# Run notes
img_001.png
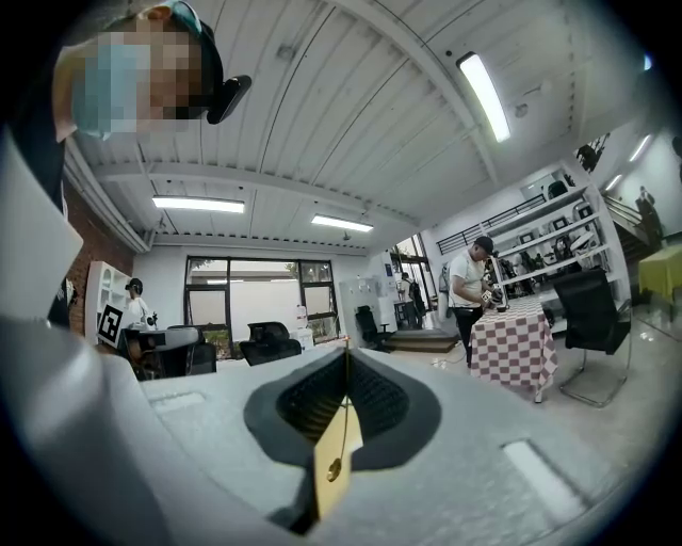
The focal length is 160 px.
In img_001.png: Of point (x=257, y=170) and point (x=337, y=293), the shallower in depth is point (x=257, y=170).
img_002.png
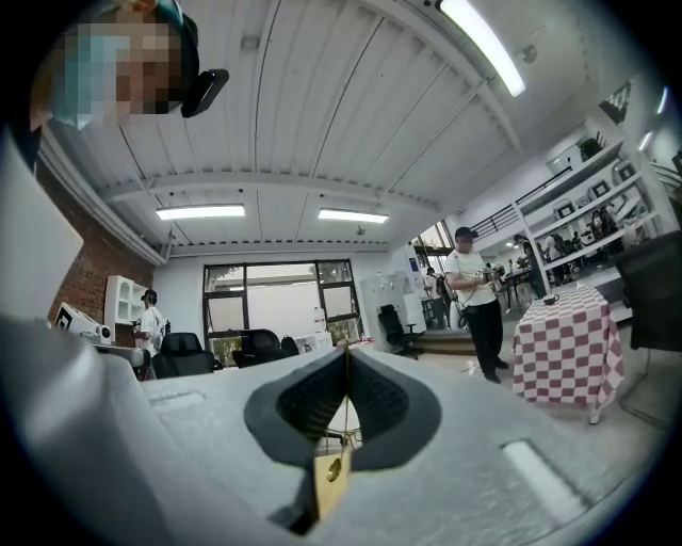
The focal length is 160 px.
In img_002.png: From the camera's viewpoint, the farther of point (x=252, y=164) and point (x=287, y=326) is point (x=287, y=326).
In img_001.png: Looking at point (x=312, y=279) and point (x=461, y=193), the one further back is point (x=312, y=279).
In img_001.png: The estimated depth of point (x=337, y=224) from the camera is 2.80m.
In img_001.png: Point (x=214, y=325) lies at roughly 2.93m from the camera.
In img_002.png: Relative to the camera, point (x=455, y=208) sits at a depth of 3.05m.
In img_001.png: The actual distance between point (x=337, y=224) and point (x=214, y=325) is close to 3.43m.
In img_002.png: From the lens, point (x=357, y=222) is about 3.54m away.
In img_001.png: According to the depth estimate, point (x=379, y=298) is 4.70m from the camera.
